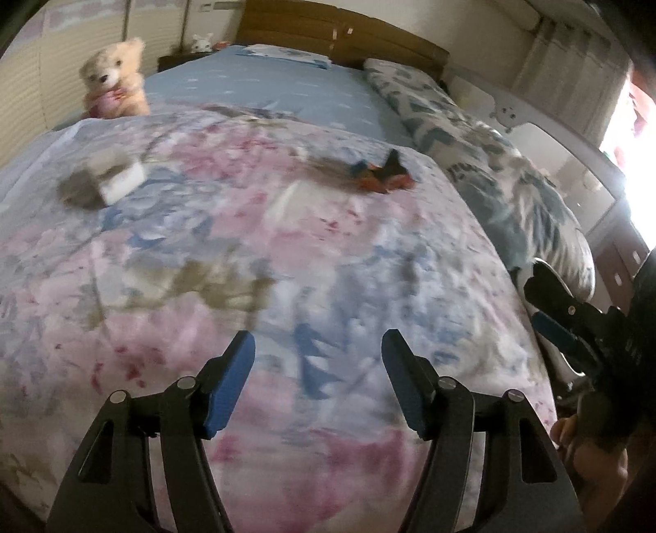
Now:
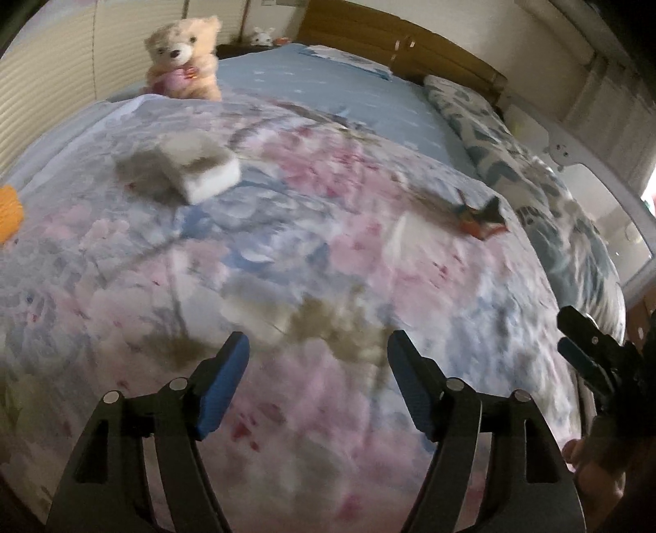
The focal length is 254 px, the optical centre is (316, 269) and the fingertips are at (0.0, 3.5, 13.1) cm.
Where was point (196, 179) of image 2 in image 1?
[108, 184]
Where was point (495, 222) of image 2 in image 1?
[396, 173]
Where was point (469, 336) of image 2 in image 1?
[361, 283]
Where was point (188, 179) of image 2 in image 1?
[102, 185]
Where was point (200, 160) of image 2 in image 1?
[111, 168]
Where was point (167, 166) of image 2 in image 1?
[92, 179]
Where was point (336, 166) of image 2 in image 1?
[235, 152]
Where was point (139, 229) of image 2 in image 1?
[73, 232]
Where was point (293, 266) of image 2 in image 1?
[181, 238]
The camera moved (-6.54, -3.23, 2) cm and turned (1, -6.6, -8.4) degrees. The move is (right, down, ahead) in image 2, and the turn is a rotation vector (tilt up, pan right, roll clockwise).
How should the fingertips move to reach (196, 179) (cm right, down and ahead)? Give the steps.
Same point in image 1: (108, 184)
Lens distortion: too large to triangulate
Depth by eye ≈ 16.0 cm
Right of the camera ≈ -8.6 cm
Down from the camera ≈ -6.4 cm
Offset = (right, down, depth) - fingertips = (-8.6, -6.4, 16.0) - (0.0, 3.5, 13.1) = (-8.6, -9.9, 2.9) cm
Between the fingers? no
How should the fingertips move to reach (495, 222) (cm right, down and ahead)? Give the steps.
Same point in image 1: (396, 173)
Lens distortion: too large to triangulate
Depth by eye ≈ 22.3 cm
Right of the camera ≈ 19.7 cm
Down from the camera ≈ -5.2 cm
Offset = (right, down, depth) - fingertips = (19.7, -5.2, 22.3) - (0.0, 3.5, 13.1) = (19.7, -8.7, 9.2) cm
Between the fingers? no
